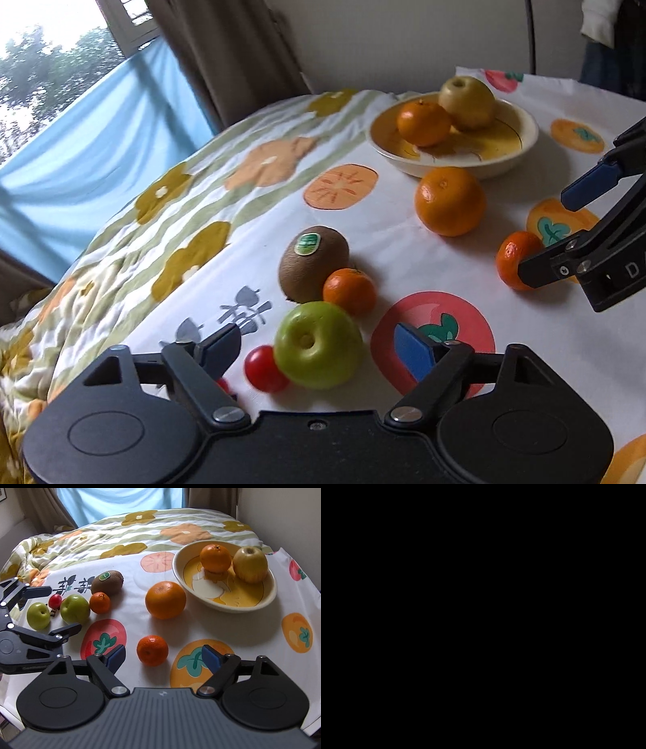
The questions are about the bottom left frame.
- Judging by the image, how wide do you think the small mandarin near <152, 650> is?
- My estimate is 1.5 inches.
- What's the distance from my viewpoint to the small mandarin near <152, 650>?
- It's roughly 6.6 inches from the lens.
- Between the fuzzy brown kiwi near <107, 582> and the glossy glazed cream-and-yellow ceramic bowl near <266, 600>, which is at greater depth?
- The fuzzy brown kiwi sits farther back.
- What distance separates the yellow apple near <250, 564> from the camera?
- I'd say 8.5 inches.
